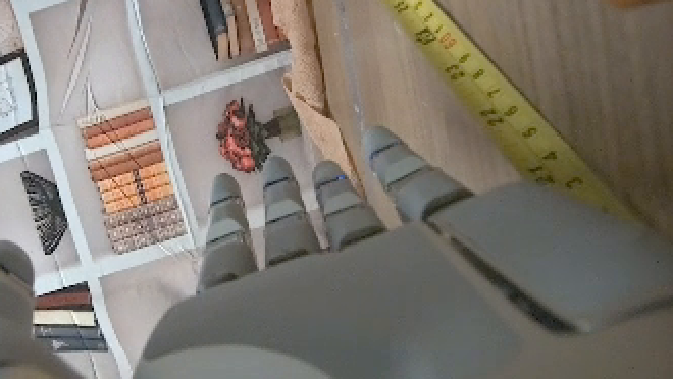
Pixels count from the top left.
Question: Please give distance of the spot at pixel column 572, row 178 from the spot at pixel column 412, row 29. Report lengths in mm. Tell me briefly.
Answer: About 90 mm apart.

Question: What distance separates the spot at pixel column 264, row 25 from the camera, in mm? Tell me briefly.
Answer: 595 mm, roughly.

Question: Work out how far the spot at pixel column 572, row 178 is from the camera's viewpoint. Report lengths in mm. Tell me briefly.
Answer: Maybe 150 mm.

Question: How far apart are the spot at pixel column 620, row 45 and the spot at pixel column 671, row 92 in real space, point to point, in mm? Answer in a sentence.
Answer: It's about 16 mm.

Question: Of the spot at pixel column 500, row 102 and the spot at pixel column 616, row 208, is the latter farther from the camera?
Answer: No.

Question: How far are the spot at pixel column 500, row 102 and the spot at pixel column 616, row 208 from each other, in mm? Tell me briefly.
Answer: Close to 47 mm.

